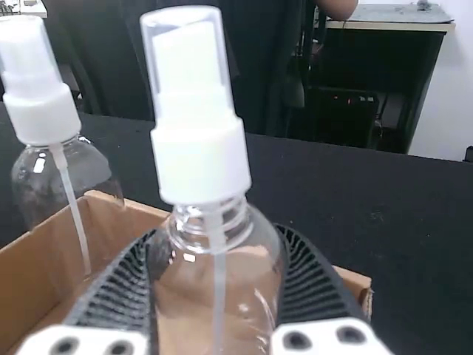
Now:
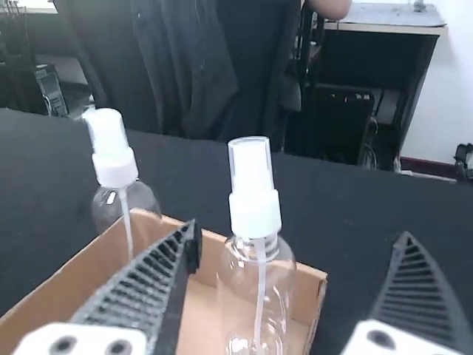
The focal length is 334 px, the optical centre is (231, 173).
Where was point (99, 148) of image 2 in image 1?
[10, 78]
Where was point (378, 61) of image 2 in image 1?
[382, 61]
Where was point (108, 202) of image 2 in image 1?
[34, 171]
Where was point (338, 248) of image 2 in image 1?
[369, 248]
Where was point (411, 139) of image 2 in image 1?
[418, 142]
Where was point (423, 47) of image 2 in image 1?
[430, 45]
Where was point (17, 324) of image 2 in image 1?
out of view
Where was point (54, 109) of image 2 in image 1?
hidden
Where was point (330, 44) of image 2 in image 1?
[332, 44]
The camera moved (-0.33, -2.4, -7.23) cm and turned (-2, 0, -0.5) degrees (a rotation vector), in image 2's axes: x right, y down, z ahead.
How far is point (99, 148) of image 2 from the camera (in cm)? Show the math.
Match in image 1: (10, 78)
Lens distortion: small
Without the rotation = (10, 78) rotated by (2, 0, 0.5) degrees = (9, 63)
Parallax in x = 9 - 99 = -90 px
Pixels from centre = 9 - 231 = -222 px
Depth = (focal length * move right - pixels from centre * move ahead) / parallax = (334 * (-0.33) - (-222) * (-7.23)) / (-90) = (-110.22 - 1605.06) / (-90) = -1715.28 / (-90) = 19.1 cm
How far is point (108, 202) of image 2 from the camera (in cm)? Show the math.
Match in image 1: (34, 171)
Lens distortion: small
Without the rotation = (34, 171) rotated by (2, 0, 0.5) degrees = (34, 158)
Parallax in x = 34 - 108 = -74 px
Pixels from centre = 34 - 231 = -197 px
Depth = (focal length * move right - pixels from centre * move ahead) / parallax = (334 * (-0.33) - (-197) * (-7.23)) / (-74) = (-110.22 - 1424.31) / (-74) = -1534.53 / (-74) = 20.7 cm
